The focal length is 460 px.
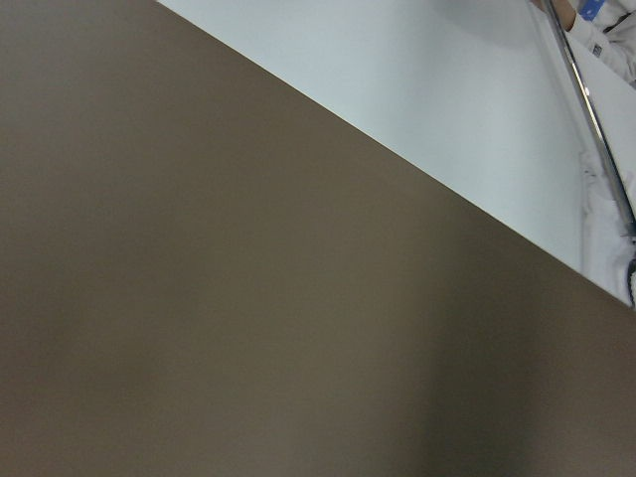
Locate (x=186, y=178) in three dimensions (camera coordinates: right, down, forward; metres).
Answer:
(-0.088, -0.039, 0.304)

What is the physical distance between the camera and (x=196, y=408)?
24.5cm

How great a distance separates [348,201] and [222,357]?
0.514 ft

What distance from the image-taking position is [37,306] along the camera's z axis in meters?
0.234

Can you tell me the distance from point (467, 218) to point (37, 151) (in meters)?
0.332

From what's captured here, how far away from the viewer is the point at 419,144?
0.551 m

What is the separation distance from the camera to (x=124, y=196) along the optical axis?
28.0cm

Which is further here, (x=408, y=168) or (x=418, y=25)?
(x=418, y=25)

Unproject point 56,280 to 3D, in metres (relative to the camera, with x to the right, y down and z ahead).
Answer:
(-0.139, 0.023, 0.243)

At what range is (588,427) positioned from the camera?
0.373 metres

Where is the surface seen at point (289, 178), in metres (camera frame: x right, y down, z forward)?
(-0.022, -0.044, 0.343)

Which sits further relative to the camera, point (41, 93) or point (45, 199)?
point (41, 93)

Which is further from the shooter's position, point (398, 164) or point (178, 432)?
point (398, 164)

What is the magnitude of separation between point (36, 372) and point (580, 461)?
14.94 inches

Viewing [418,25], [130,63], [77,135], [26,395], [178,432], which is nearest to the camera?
[26,395]

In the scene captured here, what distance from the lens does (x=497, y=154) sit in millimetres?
622

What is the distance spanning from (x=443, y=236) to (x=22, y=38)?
13.23 inches

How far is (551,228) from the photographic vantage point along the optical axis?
23.90 inches

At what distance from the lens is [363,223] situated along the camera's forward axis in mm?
355

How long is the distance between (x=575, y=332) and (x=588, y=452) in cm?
10.2

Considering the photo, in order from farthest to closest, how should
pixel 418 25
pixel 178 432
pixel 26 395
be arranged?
pixel 418 25, pixel 178 432, pixel 26 395

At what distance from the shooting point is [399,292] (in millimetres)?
340

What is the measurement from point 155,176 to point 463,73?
1.740ft
